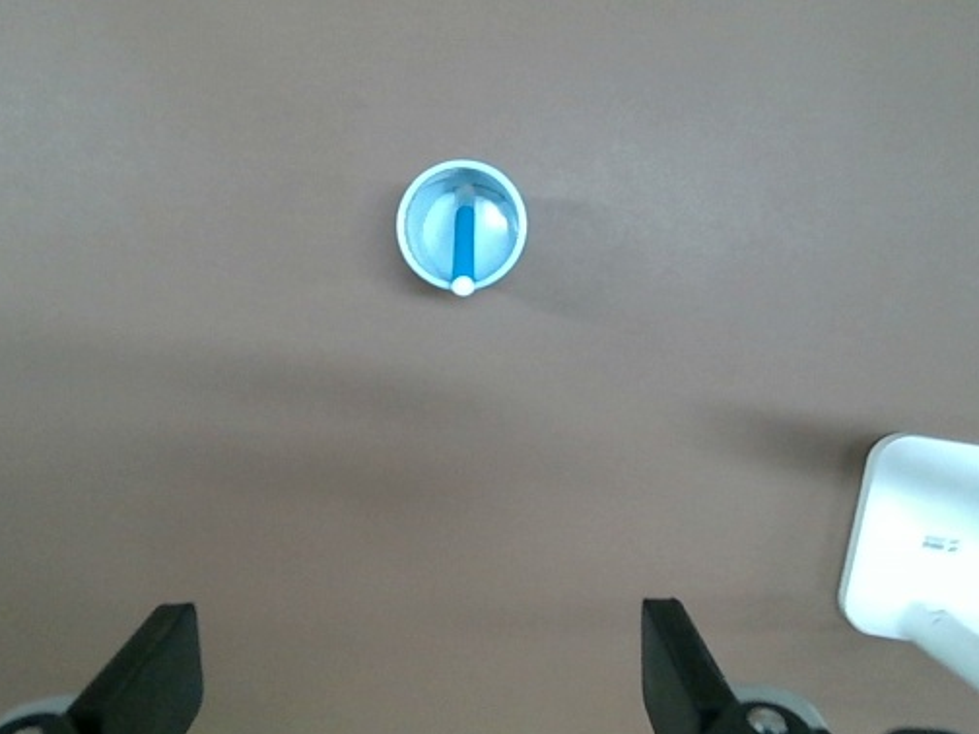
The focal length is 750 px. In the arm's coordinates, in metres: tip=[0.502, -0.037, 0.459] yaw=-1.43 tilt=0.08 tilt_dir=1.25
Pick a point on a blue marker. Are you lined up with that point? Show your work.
Blue marker: at (463, 218)
Where the gripper would land: (493, 370)
Offset right in the picture ≈ -0.019 m
Offset up in the picture ≈ 0.119 m
Picture right, in the arm's axes = (cos(yaw), sin(yaw)) = (cos(-1.43), sin(-1.43)) = (0.140, -0.990)
Picture up, in the arm's axes = (-sin(yaw), cos(yaw)) = (0.990, 0.140)
Move = offset right × picture right + offset up × picture up = -0.019 × (0.140, -0.990) + 0.119 × (0.990, 0.140) = (0.115, 0.035) m
New position = tip + move = (0.502, -0.037) + (0.115, 0.035) = (0.617, -0.002) m
Length of the move = √(0.115² + 0.035²) = 0.120 m
Lined up (within 0.02 m)? 0.120 ≥ 0.02, so no
